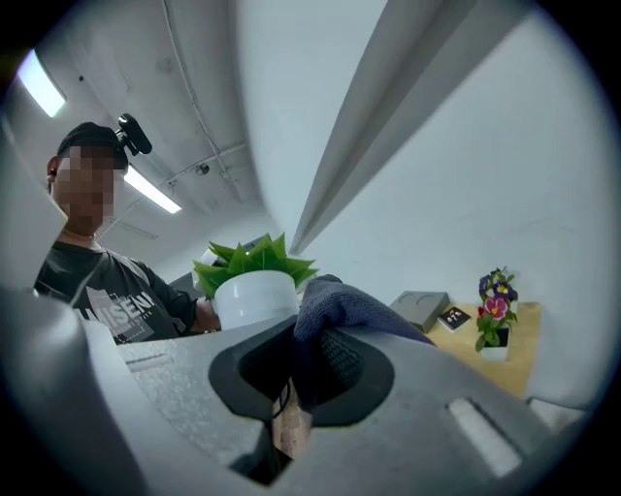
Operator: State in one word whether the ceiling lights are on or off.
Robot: On
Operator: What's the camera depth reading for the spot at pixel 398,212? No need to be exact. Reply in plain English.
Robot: The depth is 0.5 m.
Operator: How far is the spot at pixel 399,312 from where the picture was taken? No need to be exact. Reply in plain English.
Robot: Estimated at 0.5 m.
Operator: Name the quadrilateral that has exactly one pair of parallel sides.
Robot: A trapezoid (trapezium)
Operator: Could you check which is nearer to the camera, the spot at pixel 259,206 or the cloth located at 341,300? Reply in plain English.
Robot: The cloth located at 341,300 is the nearer one.
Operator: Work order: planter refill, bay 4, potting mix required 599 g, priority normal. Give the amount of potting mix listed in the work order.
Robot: 599 g
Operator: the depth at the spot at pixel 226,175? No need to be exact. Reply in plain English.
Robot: Close to 2.2 m.
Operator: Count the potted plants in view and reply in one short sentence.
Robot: There are two potted plants.
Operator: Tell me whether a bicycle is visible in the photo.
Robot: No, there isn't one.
